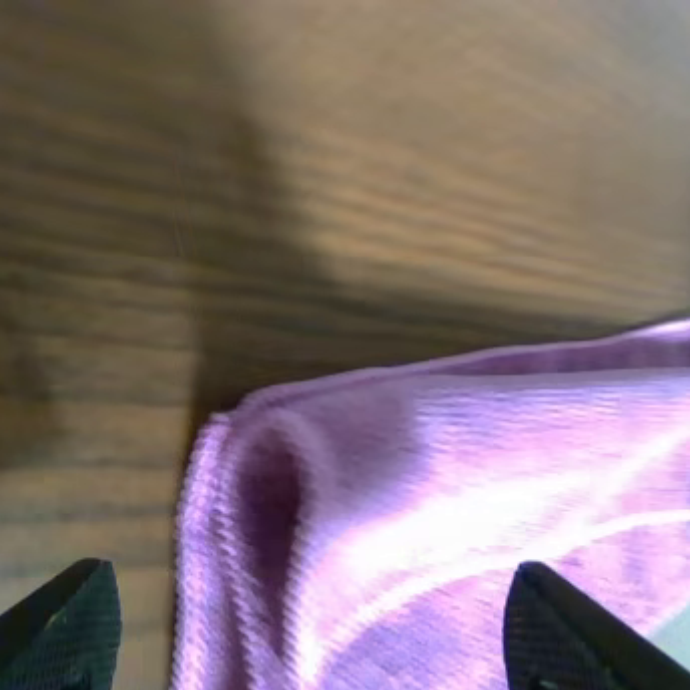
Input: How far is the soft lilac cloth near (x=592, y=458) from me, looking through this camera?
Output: 21.3 cm
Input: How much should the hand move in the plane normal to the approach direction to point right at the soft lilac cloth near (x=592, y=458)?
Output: 9.5 cm to the right; 5.0 cm down
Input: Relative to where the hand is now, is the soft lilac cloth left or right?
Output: right
